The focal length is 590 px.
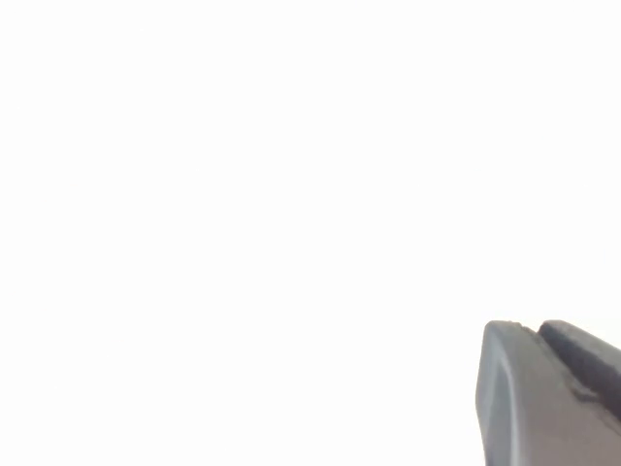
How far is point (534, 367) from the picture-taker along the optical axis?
0.282 ft

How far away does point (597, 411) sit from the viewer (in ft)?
0.235

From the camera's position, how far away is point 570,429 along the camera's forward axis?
0.211ft

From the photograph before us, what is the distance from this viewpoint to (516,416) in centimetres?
6.9
